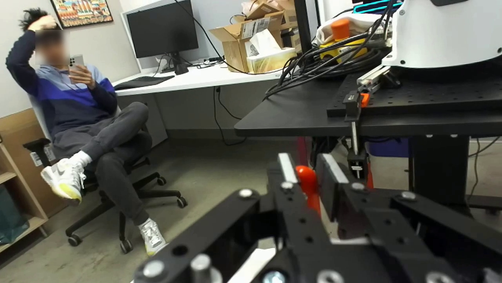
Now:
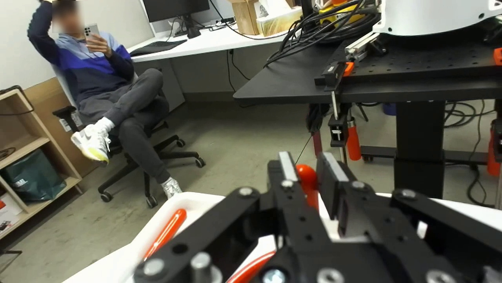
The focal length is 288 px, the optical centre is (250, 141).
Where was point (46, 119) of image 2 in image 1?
[15, 152]
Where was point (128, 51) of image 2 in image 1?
[113, 84]
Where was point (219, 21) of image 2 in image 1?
[207, 60]
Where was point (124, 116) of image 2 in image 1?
[103, 150]
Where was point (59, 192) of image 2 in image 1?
[20, 235]
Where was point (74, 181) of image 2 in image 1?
[39, 222]
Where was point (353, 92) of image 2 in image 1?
[372, 124]
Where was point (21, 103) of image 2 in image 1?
out of view
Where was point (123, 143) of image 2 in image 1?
[99, 180]
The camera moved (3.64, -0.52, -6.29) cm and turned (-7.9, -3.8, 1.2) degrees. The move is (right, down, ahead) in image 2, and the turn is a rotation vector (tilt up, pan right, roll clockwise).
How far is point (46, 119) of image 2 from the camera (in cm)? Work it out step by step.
Match in image 1: (15, 152)
Lens distortion: small
With the camera's turn undone = (15, 152) rotated by (7.9, 3.8, -1.2) degrees = (44, 117)
Disparity in x = 44 - 46 = -2 px, too small to triangulate
Depth ~ 184.6 cm
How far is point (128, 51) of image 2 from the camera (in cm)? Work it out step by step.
Match in image 1: (113, 84)
Lens distortion: small
With the camera's turn undone = (113, 84) rotated by (7.9, 3.8, -1.2) degrees = (130, 46)
Disparity in y = 46 - 51 = -5 px, too small to triangulate
Depth ~ 220.7 cm
